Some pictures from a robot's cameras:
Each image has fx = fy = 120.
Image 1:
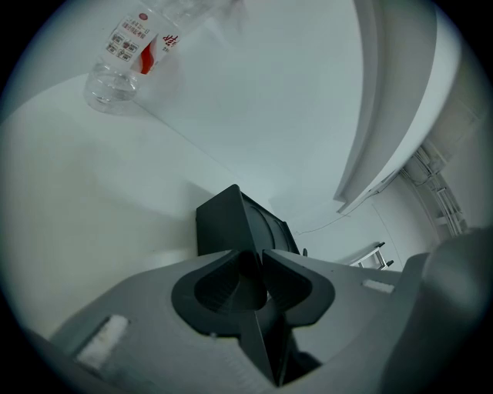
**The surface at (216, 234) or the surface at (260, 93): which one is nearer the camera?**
the surface at (216, 234)

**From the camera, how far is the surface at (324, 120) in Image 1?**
11.6 inches

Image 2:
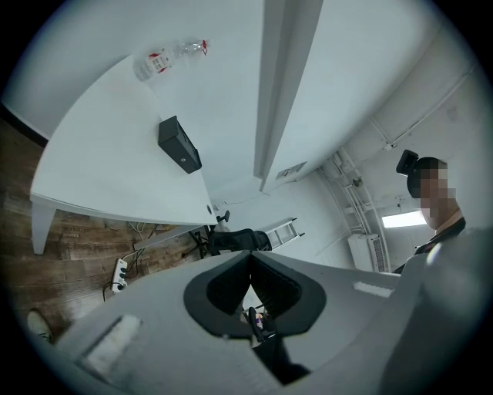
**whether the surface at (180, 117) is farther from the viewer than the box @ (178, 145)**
yes

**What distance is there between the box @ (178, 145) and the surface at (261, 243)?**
45.9 inches

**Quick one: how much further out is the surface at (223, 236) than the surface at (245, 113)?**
21.7 inches

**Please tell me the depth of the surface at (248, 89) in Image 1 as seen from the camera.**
7.2 inches

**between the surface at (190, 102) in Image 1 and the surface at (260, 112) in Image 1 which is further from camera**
the surface at (260, 112) in Image 1

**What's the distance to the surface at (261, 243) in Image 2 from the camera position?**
47.6 inches

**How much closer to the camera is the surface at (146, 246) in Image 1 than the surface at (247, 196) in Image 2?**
89.0 inches

